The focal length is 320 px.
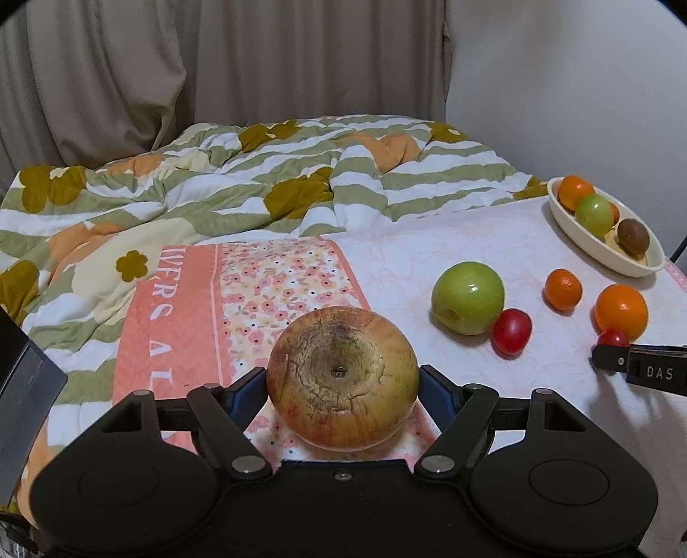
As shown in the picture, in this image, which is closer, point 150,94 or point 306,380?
point 306,380

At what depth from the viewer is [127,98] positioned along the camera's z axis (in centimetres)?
76.7

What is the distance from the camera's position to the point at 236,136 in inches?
36.41

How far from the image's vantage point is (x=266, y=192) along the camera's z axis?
0.682 m

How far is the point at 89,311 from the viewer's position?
0.455 metres

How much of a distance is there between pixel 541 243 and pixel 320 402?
30.9cm

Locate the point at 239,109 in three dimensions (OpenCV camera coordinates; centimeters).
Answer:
(-42.8, -78.3, 110.6)

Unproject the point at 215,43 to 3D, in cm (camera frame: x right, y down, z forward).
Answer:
(-46.8, -93.8, 82.2)

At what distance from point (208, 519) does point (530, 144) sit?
48.82 inches

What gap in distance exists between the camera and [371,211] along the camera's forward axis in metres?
0.592

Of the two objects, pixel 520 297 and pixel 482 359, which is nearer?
pixel 482 359

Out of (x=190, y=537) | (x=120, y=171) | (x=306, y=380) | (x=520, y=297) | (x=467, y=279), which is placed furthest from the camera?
(x=120, y=171)

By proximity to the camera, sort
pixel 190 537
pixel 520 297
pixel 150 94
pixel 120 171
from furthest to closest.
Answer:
pixel 150 94
pixel 120 171
pixel 520 297
pixel 190 537

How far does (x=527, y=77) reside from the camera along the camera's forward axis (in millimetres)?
768

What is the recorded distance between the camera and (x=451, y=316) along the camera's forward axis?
20.6cm

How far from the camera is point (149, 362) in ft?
0.616

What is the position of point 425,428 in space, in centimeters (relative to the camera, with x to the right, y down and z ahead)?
(4.9, 7.7, 17.7)

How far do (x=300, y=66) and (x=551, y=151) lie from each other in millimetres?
995

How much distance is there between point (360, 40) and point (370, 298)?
131.8 cm

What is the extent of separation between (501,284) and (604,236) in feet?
0.892

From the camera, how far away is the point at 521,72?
0.776m

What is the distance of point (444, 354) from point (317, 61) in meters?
1.293

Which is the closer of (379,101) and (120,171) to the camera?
(120,171)
